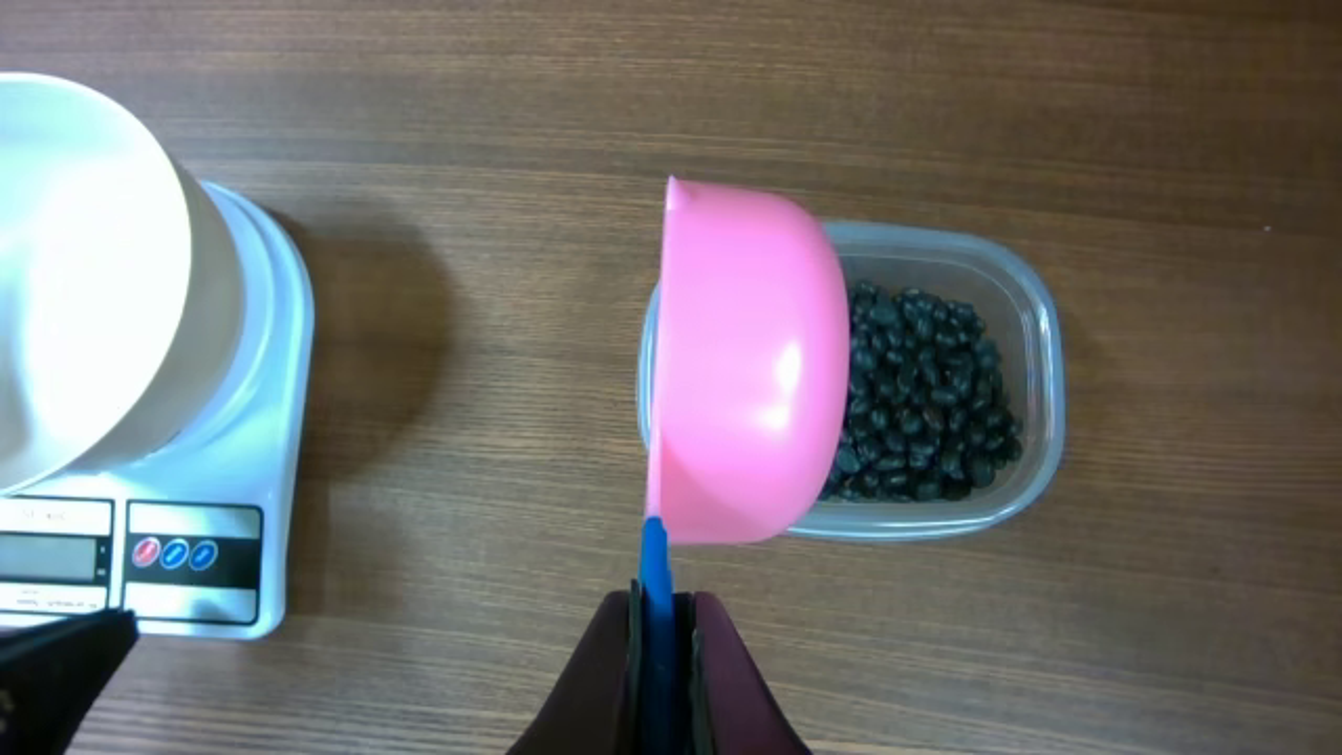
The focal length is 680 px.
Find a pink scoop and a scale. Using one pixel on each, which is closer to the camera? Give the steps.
Pink scoop: at (751, 317), depth: about 10.6 cm
Scale: at (152, 535), depth: about 31.5 cm
Depths: 10.6 < 31.5
Answer: pink scoop
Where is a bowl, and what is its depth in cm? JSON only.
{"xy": [957, 265], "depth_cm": 27.5}
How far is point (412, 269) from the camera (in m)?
0.354
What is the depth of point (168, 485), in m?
0.316
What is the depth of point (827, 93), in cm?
36.1
